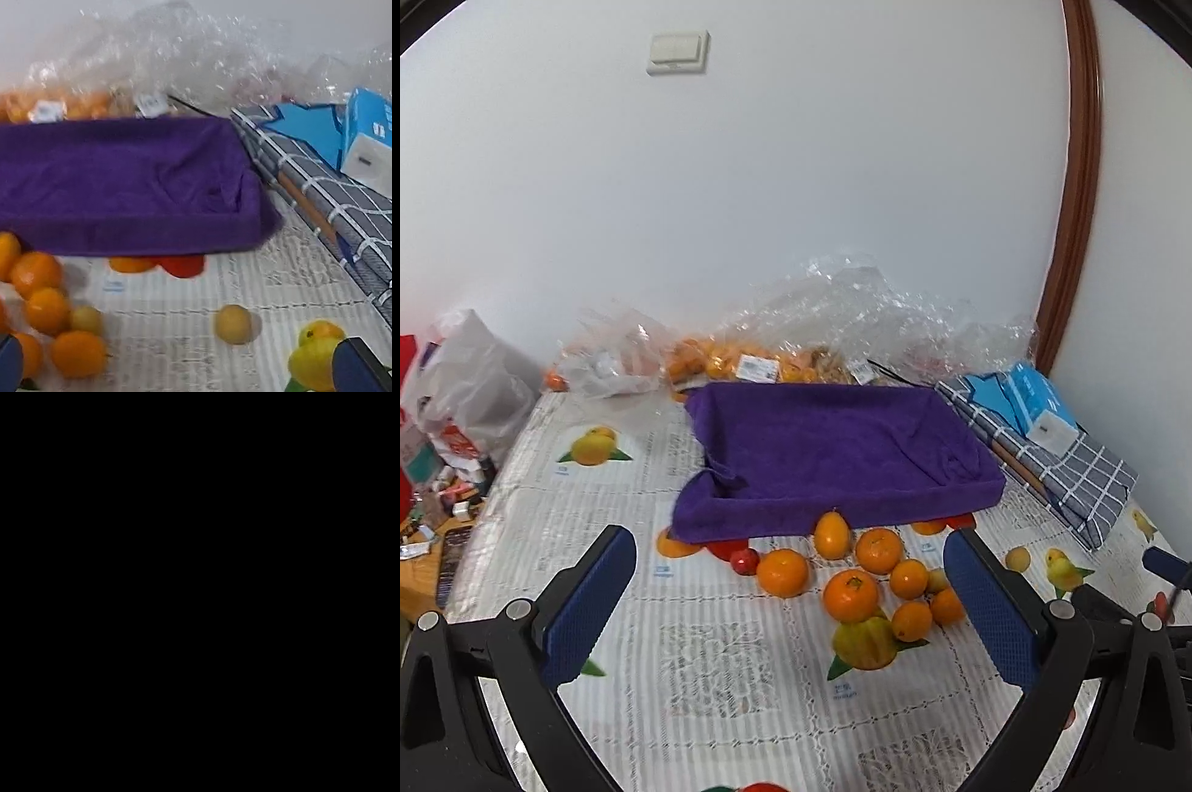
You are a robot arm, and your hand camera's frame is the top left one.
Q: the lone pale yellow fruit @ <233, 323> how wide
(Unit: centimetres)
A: Approx. 2.7 cm
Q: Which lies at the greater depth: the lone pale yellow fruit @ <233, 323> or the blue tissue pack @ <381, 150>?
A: The blue tissue pack
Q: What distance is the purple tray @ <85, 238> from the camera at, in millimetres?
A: Approx. 311 mm
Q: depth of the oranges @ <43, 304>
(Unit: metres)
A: Approx. 0.246 m
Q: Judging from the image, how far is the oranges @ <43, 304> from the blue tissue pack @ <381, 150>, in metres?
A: Approx. 0.348 m
